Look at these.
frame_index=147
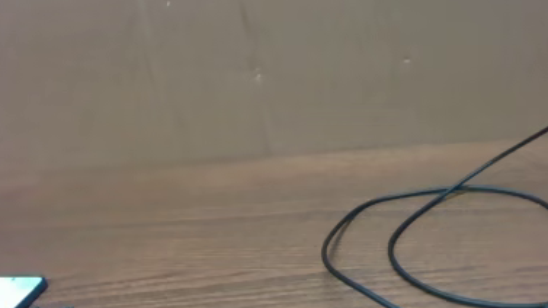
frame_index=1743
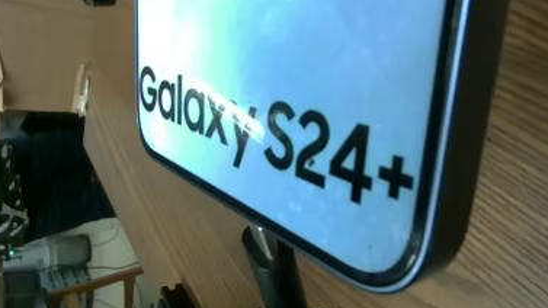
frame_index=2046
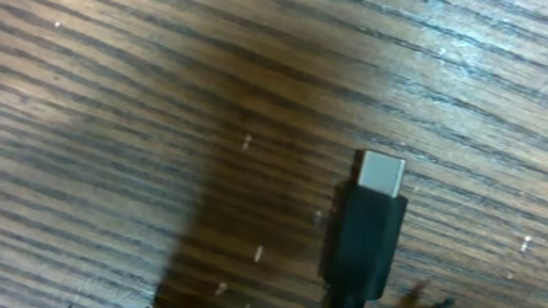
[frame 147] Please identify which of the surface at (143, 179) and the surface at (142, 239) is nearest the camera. the surface at (142, 239)
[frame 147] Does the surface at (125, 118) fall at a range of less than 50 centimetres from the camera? no
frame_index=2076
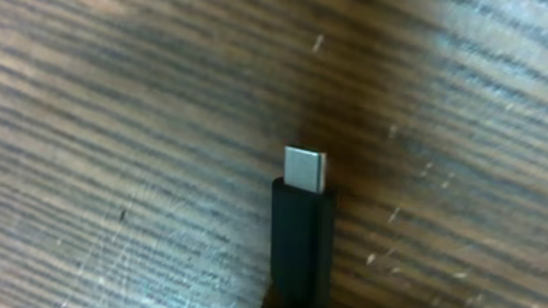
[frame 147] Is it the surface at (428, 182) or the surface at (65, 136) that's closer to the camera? the surface at (428, 182)
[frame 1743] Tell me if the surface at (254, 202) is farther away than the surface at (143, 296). no
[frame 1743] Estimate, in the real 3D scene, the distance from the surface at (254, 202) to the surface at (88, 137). 73.8 centimetres
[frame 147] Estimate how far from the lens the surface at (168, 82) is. 65.3 centimetres
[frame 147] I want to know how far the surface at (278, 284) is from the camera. 40.6 centimetres
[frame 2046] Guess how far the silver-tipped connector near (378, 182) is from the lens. 9.2 centimetres
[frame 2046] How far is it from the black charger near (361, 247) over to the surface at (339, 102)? 2.9 centimetres
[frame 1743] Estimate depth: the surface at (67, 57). 70.3 centimetres
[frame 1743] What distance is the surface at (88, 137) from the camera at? 74.7 centimetres
